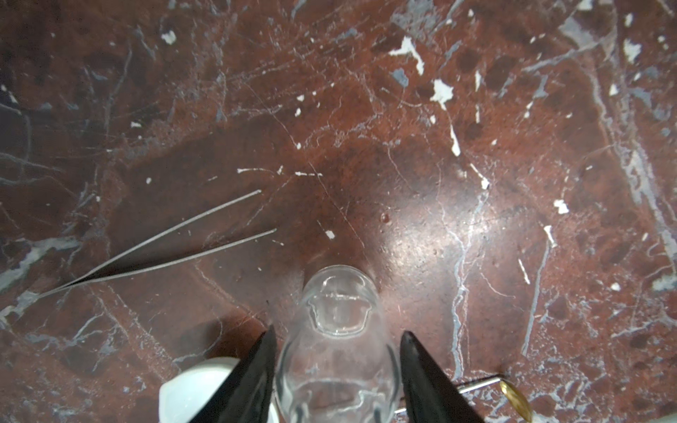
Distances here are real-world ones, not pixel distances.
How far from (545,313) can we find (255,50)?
0.20 meters

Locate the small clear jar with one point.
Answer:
[337,314]

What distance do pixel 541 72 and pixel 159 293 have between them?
0.733ft

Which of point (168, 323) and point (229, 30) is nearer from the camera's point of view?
point (229, 30)

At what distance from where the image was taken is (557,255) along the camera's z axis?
12.5 cm

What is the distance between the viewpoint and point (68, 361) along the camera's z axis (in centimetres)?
15.0

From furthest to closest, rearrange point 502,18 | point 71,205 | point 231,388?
1. point 71,205
2. point 502,18
3. point 231,388

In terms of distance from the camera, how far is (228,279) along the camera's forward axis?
0.13 meters

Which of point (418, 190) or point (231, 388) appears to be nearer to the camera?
point (231, 388)

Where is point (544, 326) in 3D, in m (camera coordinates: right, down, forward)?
(0.118, 0.062, 0.134)

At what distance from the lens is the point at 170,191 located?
4.88 inches

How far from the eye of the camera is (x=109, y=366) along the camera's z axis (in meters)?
0.15

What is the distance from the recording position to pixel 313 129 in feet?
0.38

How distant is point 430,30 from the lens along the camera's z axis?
10.5 cm

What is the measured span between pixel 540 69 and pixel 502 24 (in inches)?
1.01

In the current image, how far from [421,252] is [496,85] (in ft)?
0.27

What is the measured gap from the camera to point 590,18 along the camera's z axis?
10.2cm

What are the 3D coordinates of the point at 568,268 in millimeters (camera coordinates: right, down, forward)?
(124, 29, 127)
